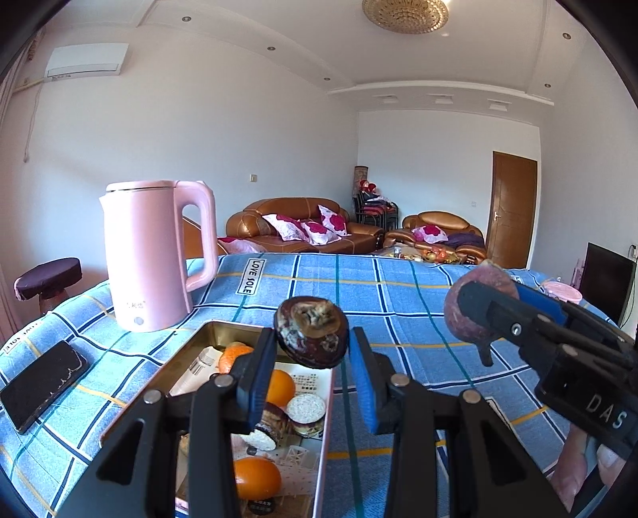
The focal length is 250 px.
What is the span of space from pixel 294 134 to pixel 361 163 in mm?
1893

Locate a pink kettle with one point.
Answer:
(154, 255)

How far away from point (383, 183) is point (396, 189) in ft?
0.913

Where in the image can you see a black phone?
(42, 385)

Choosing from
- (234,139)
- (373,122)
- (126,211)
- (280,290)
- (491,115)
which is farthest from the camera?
(373,122)

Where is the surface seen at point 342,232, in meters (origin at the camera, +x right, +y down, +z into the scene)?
(0.391, -0.525, 3.119)

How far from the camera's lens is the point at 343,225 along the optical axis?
10.687ft

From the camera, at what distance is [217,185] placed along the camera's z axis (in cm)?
231.7

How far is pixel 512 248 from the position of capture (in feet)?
10.294

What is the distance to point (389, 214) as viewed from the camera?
390.3cm

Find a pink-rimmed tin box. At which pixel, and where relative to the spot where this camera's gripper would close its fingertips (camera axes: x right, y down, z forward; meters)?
(325, 430), offset (0.009, 0.069, 0.004)

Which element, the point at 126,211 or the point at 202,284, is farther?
the point at 202,284

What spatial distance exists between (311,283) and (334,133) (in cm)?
406.7

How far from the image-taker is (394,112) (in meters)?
3.743

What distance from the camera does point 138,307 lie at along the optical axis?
28.1cm

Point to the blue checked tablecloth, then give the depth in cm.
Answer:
(399,287), 42.9 cm

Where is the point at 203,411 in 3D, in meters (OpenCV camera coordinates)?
(-0.033, 0.043, 0.061)

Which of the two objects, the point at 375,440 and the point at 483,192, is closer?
the point at 375,440

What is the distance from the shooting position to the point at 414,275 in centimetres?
45.5

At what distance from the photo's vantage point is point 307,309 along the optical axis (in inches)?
4.67

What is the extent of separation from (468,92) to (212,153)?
3636mm
